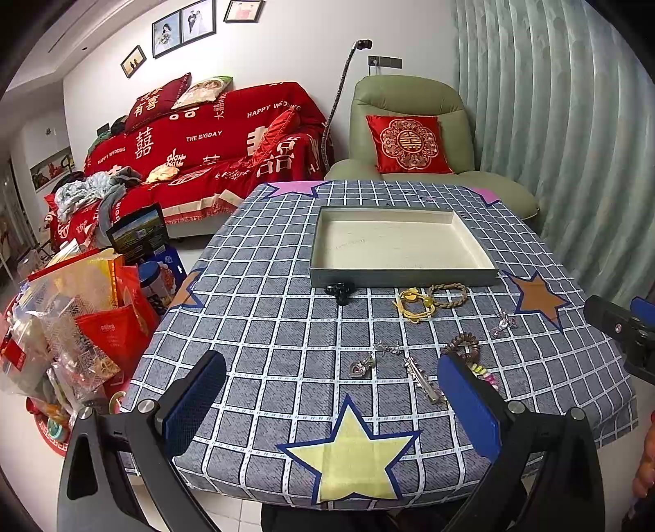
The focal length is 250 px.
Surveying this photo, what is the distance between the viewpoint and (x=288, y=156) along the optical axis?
1.029 metres

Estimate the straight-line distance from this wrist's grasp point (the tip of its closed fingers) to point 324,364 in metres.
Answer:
0.149

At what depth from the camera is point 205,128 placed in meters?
1.443

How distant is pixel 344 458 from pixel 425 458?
7.5cm

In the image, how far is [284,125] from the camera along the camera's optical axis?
110.7 cm

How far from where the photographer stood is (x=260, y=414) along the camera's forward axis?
221 millimetres

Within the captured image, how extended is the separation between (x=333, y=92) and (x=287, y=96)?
1.174ft

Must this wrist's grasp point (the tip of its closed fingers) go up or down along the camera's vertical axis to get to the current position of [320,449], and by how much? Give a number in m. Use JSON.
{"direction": "down", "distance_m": 0.120}

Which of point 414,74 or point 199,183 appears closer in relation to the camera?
point 199,183

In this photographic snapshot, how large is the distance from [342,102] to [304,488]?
2.021 meters

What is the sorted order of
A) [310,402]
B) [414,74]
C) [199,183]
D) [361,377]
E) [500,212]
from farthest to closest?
[414,74] → [199,183] → [500,212] → [361,377] → [310,402]

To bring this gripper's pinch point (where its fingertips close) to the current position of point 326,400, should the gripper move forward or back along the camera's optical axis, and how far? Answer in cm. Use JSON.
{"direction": "forward", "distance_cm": 10.4}

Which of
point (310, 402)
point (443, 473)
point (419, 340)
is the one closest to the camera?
point (443, 473)

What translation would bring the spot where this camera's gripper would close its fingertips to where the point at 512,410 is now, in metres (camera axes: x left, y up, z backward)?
(-0.060, -0.008, 0.072)

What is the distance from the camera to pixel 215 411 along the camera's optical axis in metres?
0.218

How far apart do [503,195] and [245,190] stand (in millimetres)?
1207

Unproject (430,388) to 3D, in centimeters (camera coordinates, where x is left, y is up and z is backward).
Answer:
(-10.4, -11.3, -23.1)

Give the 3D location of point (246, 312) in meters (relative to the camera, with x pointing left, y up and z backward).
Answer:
(0.115, -0.044, -0.331)

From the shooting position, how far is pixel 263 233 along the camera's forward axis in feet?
1.625

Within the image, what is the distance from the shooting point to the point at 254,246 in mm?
459

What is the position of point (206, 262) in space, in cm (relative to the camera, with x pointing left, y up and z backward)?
(22.5, 3.2, -42.2)

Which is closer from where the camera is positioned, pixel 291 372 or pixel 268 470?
pixel 268 470

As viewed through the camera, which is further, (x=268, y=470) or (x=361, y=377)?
(x=361, y=377)

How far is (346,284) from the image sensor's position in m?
0.352

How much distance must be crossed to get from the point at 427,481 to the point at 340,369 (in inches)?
5.99

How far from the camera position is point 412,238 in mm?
455

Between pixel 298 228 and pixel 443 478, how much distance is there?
1.553ft
